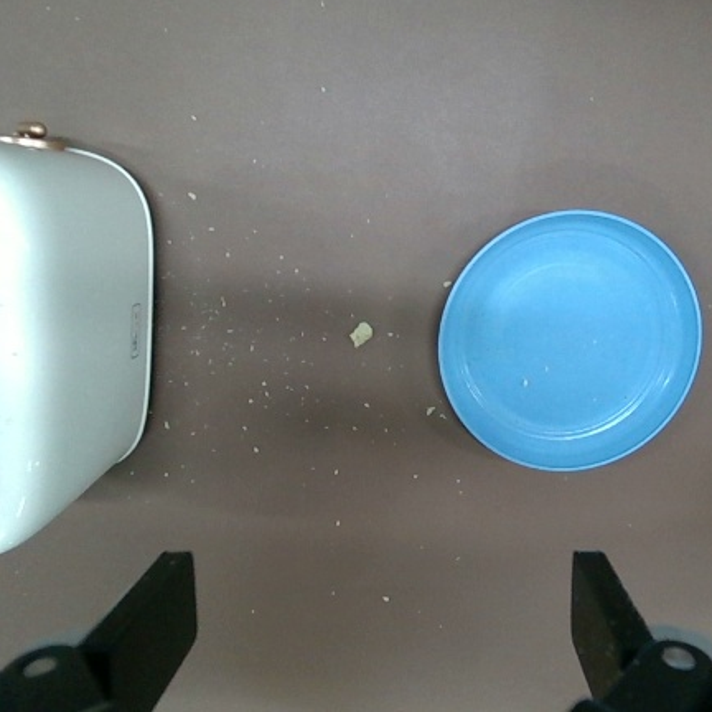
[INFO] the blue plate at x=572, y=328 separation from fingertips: 35 cm
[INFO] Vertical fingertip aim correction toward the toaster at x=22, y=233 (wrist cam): up
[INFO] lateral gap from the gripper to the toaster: left: 18 cm
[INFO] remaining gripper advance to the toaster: 15 cm
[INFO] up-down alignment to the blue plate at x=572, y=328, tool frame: up: 3 cm
